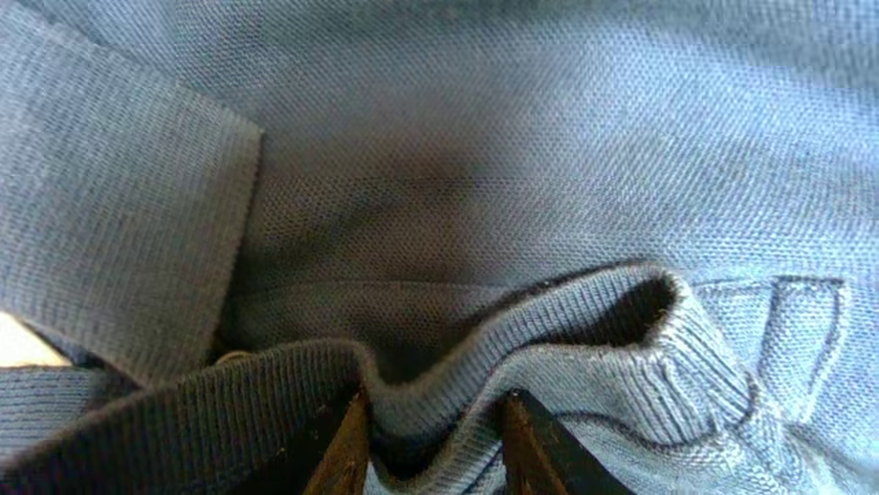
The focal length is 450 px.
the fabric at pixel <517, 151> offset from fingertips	right: 16 millimetres; up: 50 millimetres; forward: 19 millimetres
